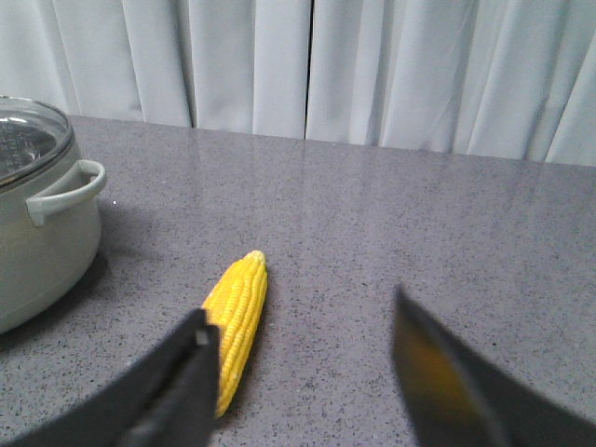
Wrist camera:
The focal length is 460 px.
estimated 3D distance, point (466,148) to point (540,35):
18.9 cm
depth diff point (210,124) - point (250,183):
15.8 cm
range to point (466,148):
75.0 cm
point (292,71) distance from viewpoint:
71.9 cm
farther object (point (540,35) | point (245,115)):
Point (245,115)
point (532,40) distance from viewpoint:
64.2 cm
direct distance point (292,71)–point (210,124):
17.4 cm
